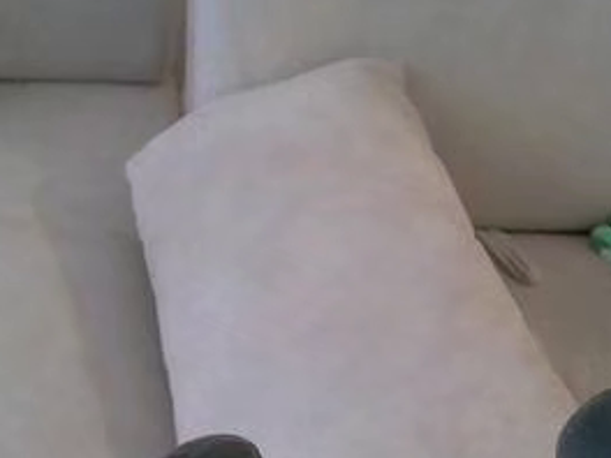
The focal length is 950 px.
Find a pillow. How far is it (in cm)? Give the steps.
Location: (343, 329)
Endpoints: (174, 403), (503, 285)
Size in pixels = √((503 - 174)² + (403 - 285)²) = 350 px
Real size ≈ 25.5 cm
Distance = focal length · real size / size in pixels = 950 · 25.5 / 350 = 69.2 cm
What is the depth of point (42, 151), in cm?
109.2
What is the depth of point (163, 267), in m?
0.789
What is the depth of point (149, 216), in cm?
84.9
